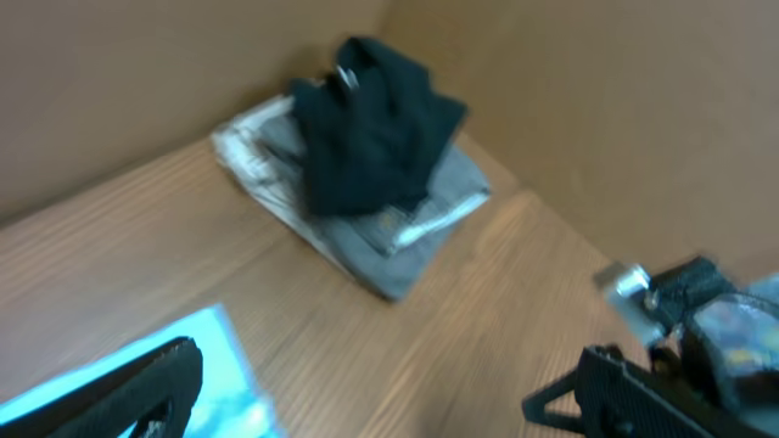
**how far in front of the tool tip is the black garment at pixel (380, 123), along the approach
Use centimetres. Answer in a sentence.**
The forward offset of the black garment at pixel (380, 123) from the gripper's fingertips along the gripper's axis is 39.1 cm.

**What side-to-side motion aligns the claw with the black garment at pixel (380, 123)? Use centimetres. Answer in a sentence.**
To be in line with the black garment at pixel (380, 123), the fingertips should slide 1.2 cm to the left.

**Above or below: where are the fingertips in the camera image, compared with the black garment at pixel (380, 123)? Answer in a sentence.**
In the camera image, the fingertips are below the black garment at pixel (380, 123).

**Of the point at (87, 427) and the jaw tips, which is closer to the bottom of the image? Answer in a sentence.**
The point at (87, 427) is nearer the bottom of the image than the jaw tips.

